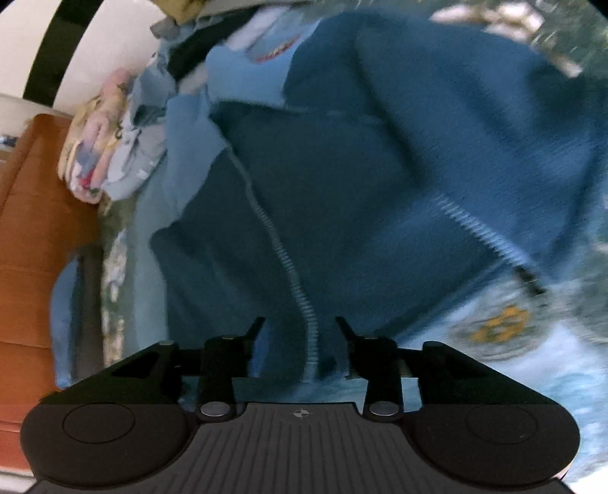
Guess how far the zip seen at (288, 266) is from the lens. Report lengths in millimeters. About 224 mm.
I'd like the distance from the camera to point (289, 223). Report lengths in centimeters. About 23.4 cm.
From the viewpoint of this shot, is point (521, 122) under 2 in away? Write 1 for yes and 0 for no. 0
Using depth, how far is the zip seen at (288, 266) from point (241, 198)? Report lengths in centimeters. About 10.6 cm.
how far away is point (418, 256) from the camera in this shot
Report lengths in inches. About 6.0 in.
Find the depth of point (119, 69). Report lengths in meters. About 1.014 m.
